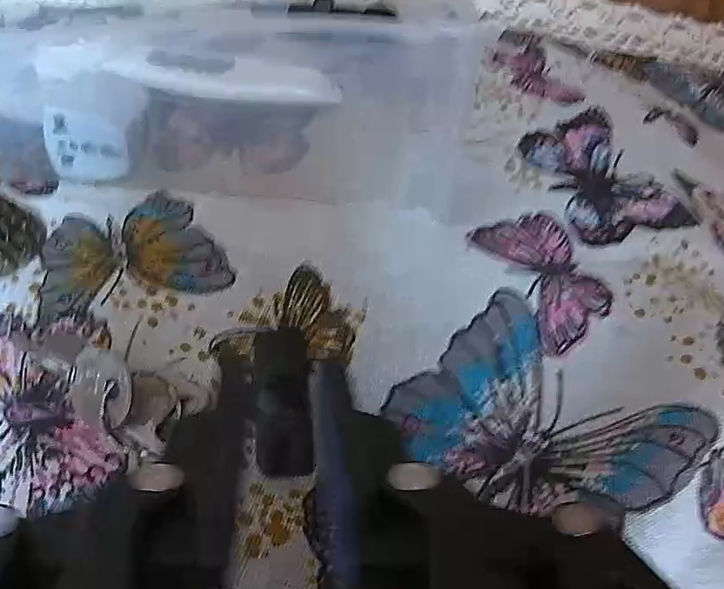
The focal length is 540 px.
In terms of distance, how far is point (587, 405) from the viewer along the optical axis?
0.147 metres

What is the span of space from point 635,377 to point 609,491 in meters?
0.045

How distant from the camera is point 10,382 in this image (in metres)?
0.144

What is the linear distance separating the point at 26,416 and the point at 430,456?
11.9 centimetres

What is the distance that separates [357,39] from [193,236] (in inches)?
3.47

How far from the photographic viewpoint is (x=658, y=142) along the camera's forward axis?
0.220m

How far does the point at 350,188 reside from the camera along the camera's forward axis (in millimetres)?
190

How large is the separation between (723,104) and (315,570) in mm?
304

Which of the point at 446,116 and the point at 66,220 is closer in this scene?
the point at 446,116

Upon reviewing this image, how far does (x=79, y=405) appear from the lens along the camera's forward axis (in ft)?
0.461

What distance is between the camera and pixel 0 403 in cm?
13.9

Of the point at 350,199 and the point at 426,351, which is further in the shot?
the point at 350,199

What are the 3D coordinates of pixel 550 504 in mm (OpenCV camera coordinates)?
(50, 54, 126)

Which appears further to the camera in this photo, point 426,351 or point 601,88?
point 601,88

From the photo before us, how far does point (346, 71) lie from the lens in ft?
0.485

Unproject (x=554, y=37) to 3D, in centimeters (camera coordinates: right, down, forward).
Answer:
(11.9, -14.6, 27.7)

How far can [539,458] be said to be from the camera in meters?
0.138
